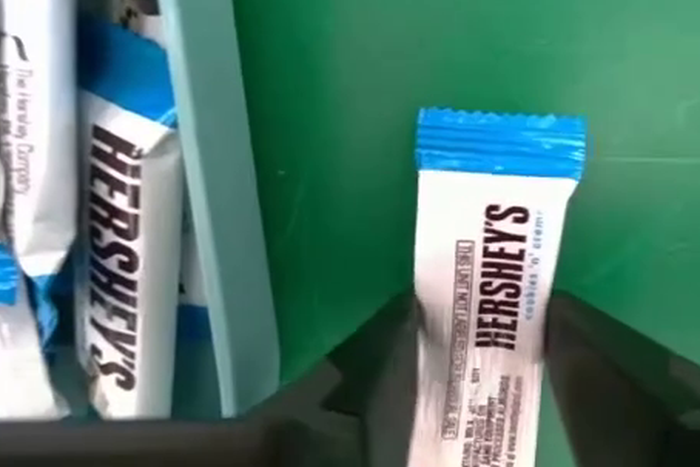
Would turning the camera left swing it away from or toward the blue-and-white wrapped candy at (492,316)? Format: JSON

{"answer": "away from"}

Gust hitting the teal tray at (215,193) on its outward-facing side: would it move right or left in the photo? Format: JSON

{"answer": "right"}

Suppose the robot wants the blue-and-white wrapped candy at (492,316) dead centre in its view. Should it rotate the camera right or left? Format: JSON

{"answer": "right"}

